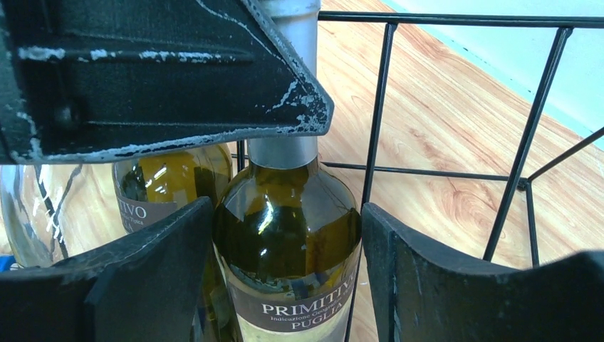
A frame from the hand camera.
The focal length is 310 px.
Is pixel column 521, row 23 farther from the camera than pixel column 248, row 68, or is it the other way around?
pixel column 521, row 23

Work out how far the labelled bottle at column 288, row 235 is from the camera's viewpoint. Use m. Number only.
0.121

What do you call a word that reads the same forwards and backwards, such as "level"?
A word that reads the same forwards and backwards is called a palindrome.

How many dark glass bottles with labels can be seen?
Two dark glass bottles with labels can be seen.

Which of pixel column 526, row 227 and pixel column 38, row 151 is at the greater distance from the camera?
pixel column 526, row 227

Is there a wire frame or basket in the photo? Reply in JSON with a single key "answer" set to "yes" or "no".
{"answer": "yes"}

Need to know the nearer one: pixel column 215, row 297 or pixel column 159, row 53.
pixel column 159, row 53

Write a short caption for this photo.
A robot gripper closes in on a bottle of Primitivo wine beside a black wire frame on a wood-grain surface.

